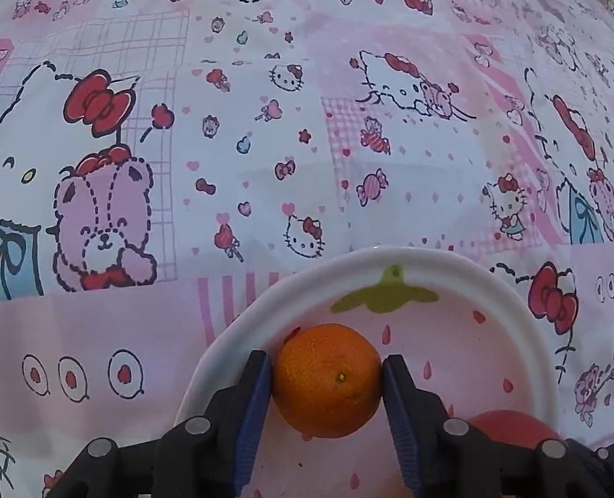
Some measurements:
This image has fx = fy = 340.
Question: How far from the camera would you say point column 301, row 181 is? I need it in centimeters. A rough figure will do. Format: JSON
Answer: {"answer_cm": 14}

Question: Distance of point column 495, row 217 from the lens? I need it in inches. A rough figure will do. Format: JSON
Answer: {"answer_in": 6}

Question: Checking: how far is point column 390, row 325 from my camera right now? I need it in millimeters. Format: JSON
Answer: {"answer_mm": 148}

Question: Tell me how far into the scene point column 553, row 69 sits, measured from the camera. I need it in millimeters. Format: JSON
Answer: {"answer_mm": 211}

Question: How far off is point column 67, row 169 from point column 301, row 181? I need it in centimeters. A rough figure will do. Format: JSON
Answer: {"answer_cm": 10}

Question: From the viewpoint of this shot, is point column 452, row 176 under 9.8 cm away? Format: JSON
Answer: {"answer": false}

